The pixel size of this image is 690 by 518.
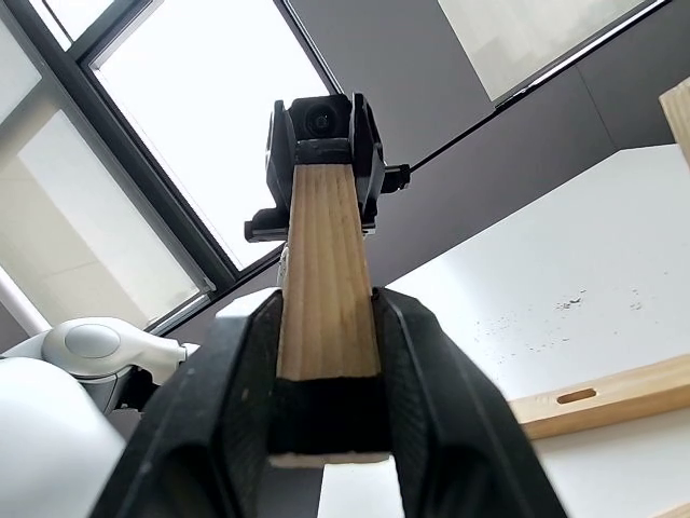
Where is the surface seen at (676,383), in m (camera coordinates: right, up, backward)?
(0.254, -0.079, -0.241)

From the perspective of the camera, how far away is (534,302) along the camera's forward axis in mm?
469

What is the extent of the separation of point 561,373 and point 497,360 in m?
0.08

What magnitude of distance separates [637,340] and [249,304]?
395mm

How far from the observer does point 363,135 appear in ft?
0.52

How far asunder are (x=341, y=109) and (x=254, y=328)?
17.0cm

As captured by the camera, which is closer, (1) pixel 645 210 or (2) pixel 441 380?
(2) pixel 441 380

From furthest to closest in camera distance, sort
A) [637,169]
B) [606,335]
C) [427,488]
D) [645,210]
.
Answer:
[637,169]
[645,210]
[606,335]
[427,488]

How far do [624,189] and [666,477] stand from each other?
1.862ft

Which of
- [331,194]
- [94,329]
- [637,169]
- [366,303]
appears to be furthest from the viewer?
[637,169]

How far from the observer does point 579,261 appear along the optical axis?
48.7 centimetres

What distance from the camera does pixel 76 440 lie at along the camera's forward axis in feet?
0.67

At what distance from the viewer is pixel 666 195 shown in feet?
1.63

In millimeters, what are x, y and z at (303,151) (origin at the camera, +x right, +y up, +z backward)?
(-19, 69, -179)

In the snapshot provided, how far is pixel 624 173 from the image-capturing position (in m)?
0.65

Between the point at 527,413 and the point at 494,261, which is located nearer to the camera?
the point at 527,413

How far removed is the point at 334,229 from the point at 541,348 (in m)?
0.36

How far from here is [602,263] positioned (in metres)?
0.45

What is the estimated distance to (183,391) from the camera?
0.06 metres

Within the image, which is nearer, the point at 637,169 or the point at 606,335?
the point at 606,335

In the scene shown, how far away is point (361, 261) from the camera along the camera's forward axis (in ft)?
0.41

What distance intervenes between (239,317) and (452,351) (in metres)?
0.05

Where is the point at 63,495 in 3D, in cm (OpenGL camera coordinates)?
(-15.7, -12.5, -18.4)
